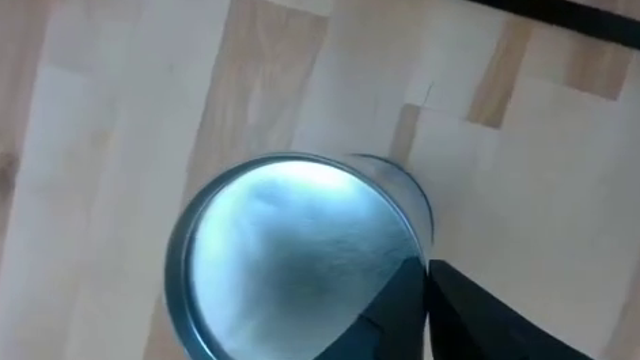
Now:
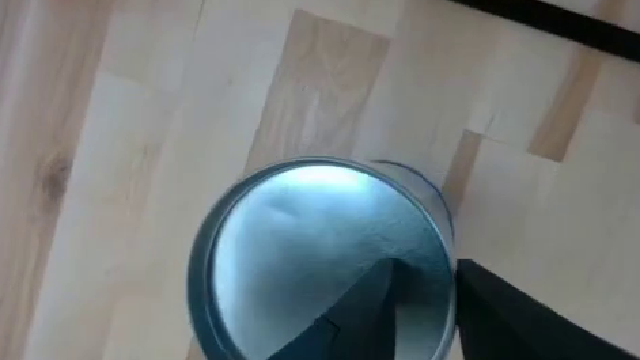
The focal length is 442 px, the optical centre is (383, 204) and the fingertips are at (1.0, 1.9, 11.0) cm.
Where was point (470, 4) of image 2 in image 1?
out of view
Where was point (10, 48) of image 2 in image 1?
out of view
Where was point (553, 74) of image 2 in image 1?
[486, 43]
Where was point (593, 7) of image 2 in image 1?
out of view
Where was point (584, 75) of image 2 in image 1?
[516, 43]
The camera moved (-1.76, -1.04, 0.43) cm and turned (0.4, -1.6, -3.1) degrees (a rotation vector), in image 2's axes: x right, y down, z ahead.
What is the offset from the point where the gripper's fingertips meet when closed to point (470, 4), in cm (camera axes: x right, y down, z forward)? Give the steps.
In image 1: out of view, so can't triangulate
Depth by eye ≈ 18.2 cm
Right of the camera = (x - centre x) * depth / focal length = (470 - 383) * 18.2 / 442 = 3.6 cm
Down from the camera = (y - centre y) * depth / focal length = (4 - 204) * 18.2 / 442 = -8.2 cm
From the fingertips = (right, down, depth) - fingertips = (3.6, -8.2, 18.2) - (1.0, 1.9, 11.0) = (2.6, -10.1, 7.2) cm
If I closed now, would that point be between the fingertips? no
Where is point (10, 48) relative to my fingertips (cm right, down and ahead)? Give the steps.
In image 1: out of view, so can't triangulate
Depth by eye ≈ 21.3 cm
Right of the camera ≈ -18.2 cm
Down from the camera ≈ -7.6 cm
From the fingertips = (right, down, depth) - fingertips = (-18.2, -7.6, 21.3) - (1.0, 1.9, 11.0) = (-19.2, -9.5, 10.3) cm
If I closed now, would that point be between the fingertips? no
